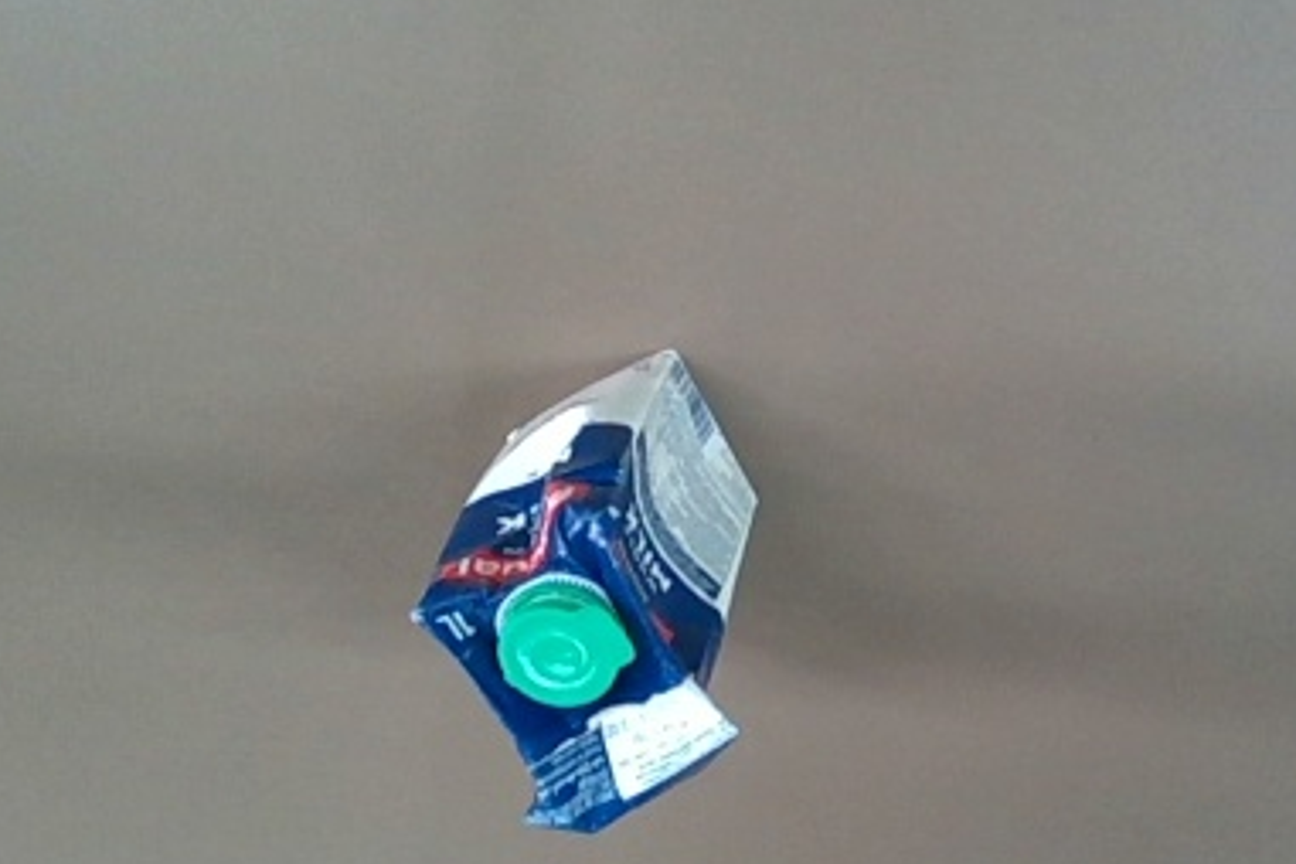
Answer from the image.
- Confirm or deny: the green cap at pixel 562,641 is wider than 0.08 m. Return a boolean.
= false
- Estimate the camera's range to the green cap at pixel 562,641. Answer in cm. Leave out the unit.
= 34.1
